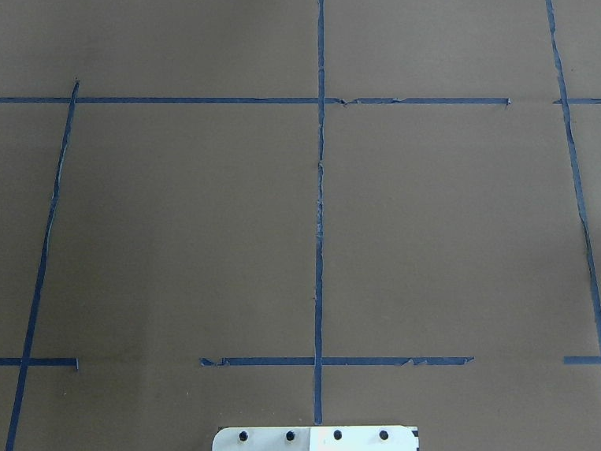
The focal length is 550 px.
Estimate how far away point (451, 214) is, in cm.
83.0
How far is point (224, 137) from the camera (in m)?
0.874
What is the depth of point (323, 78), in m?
0.913
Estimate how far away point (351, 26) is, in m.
0.947
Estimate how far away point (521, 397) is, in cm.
74.0
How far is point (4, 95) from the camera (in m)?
0.896
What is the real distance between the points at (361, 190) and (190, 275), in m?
0.284
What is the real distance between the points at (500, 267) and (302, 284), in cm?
29.1
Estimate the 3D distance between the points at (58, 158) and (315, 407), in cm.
54.2
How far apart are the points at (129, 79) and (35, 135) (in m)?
0.169
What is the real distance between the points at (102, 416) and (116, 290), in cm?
16.6
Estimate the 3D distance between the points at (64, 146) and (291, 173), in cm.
36.3
